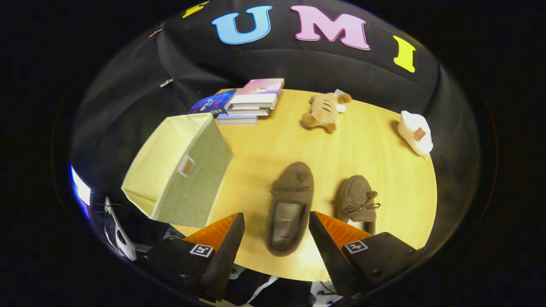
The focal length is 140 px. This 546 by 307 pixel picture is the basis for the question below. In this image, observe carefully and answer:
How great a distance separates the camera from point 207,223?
29.7 centimetres

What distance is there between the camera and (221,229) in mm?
102

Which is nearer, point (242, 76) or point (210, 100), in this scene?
point (210, 100)

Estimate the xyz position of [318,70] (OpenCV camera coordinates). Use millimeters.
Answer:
(211, -511, 544)

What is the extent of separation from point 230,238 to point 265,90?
54.4 cm

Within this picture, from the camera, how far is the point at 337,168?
357 mm

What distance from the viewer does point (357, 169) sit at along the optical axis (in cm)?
34.6

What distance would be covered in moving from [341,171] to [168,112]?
1.178 meters

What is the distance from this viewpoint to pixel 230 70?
66.5cm

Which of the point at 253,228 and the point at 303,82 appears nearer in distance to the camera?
the point at 253,228

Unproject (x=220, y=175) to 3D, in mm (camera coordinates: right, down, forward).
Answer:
(-155, 52, 360)

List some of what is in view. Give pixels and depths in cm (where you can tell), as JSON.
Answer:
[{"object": "plush toy", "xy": [324, 111], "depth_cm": 42.4}, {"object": "pale green box", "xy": [179, 170], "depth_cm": 20.8}, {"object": "white cap", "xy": [416, 131]}, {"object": "worktop", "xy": [384, 162], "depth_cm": 34.4}]

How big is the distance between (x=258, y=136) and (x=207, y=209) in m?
0.308

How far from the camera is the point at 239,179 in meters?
0.374

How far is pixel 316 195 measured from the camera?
0.322 meters

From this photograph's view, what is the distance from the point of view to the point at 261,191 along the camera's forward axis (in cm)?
34.7

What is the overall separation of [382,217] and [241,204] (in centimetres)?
36.8
